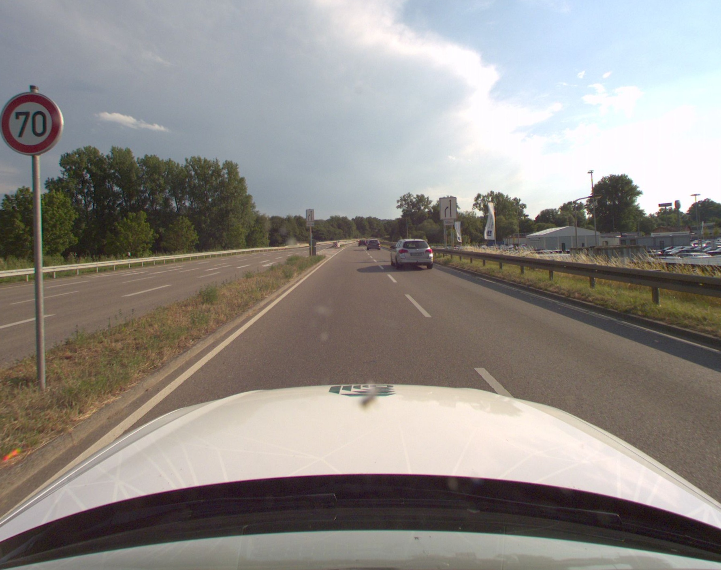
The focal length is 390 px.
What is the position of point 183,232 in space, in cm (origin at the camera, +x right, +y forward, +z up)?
(-3123, 6835, 919)

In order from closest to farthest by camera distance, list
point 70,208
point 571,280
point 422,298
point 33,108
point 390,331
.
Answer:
point 33,108
point 390,331
point 422,298
point 571,280
point 70,208

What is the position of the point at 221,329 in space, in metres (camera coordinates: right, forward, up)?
(-2.22, 6.37, -0.68)

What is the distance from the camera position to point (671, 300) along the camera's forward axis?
788 cm

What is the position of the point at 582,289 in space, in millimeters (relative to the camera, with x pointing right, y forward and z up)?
(5315, 9544, -65)

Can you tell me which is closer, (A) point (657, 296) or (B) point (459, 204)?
(A) point (657, 296)

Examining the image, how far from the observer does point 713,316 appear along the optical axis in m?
6.44

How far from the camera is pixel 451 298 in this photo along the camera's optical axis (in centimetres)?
992

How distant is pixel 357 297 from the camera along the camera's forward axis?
10.4 meters

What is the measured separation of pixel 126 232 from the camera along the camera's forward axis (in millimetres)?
54976

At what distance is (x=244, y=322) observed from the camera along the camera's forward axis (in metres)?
7.44

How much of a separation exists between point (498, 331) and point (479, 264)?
42.0 feet

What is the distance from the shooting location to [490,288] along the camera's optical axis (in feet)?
38.4

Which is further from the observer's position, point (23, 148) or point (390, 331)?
point (390, 331)

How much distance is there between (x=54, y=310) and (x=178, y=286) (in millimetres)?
4812

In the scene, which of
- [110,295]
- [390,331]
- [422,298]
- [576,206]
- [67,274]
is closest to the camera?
[390,331]

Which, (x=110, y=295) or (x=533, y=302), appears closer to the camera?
(x=533, y=302)

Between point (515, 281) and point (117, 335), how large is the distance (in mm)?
10613

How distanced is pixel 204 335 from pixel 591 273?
8.33 metres

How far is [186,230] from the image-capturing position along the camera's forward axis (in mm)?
68904

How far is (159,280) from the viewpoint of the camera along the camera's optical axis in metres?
18.7

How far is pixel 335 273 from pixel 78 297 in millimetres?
9530

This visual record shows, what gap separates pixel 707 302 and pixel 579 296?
2227 mm
